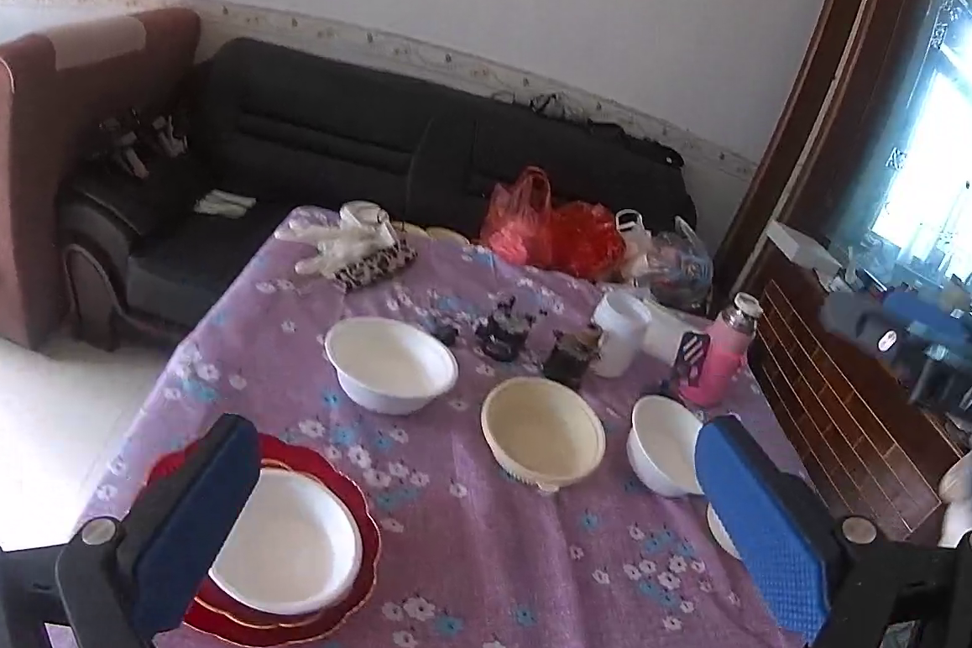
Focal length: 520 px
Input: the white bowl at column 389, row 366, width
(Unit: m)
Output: Around 0.15 m.
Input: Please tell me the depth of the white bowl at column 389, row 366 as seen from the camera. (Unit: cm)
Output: Around 62 cm.
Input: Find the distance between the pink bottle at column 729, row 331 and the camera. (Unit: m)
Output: Around 0.70 m.
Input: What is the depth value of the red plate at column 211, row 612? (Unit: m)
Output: Around 0.28 m.
